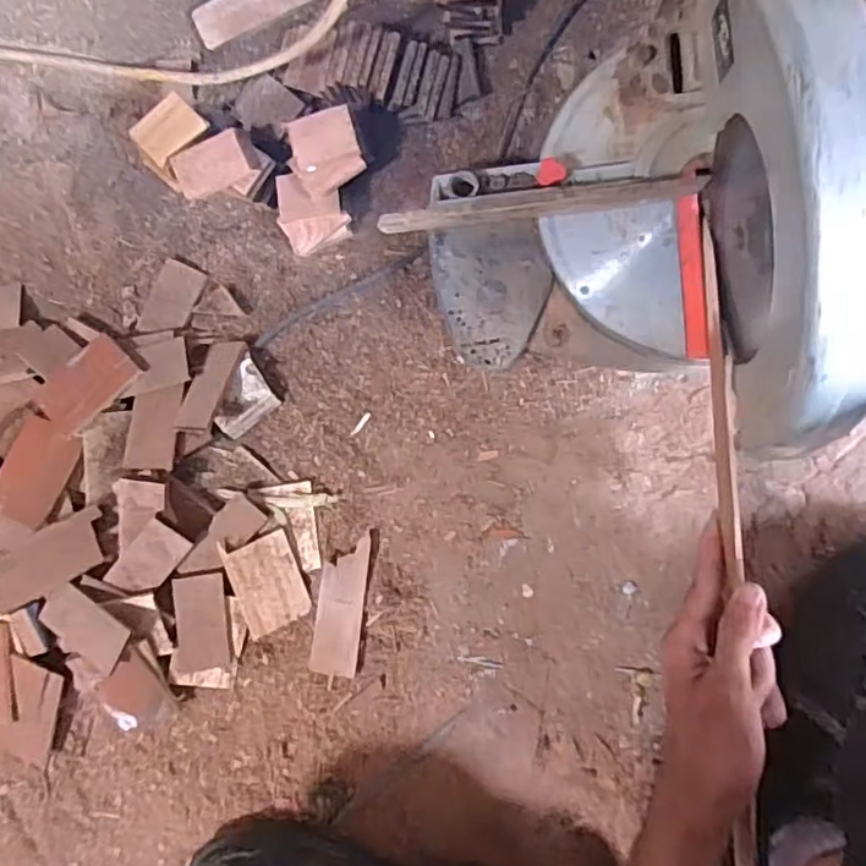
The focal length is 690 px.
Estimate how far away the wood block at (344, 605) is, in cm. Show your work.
Endpoints: (365, 533), (349, 679)
Actual size ≈ 11.2 cm
Size in the image = sqrt((365 - 349)^2 + (679 - 533)^2) = 147 px
Depth = focal length * actual size / size in the image = 690 * 11.2 / 147 = 52.6 cm
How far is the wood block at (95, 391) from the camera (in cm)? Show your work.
Endpoints: (47, 419), (127, 352)
Actual size ≈ 8.0 cm
Size in the image = sqrt((127 - 47)^2 + (419 - 352)^2) = 104 px
Depth = focal length * actual size / size in the image = 690 * 8.0 / 104 = 53.1 cm
